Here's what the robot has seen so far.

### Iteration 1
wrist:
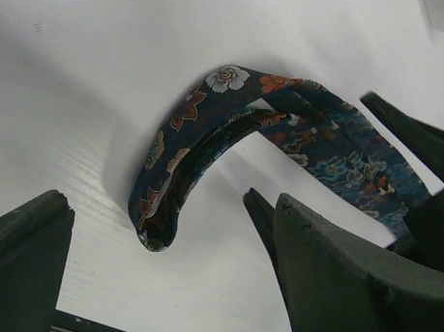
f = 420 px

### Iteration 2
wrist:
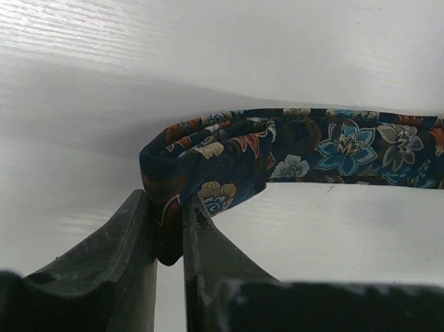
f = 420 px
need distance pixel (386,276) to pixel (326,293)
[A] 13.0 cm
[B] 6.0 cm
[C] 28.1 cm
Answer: [C]
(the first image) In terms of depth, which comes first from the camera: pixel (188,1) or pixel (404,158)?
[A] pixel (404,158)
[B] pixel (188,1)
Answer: [B]
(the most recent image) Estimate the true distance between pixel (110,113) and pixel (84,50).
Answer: 3.1 cm
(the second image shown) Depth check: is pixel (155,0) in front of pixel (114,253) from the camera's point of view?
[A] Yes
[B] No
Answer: [B]
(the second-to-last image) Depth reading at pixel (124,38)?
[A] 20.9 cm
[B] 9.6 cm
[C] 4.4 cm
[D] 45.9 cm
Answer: [A]
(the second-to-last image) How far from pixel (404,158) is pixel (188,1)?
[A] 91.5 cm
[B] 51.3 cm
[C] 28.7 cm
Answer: [C]
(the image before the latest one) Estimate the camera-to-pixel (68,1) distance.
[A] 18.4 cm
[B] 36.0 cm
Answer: [A]
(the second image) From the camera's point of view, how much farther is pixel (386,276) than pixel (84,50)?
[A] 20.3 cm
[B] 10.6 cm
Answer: [B]
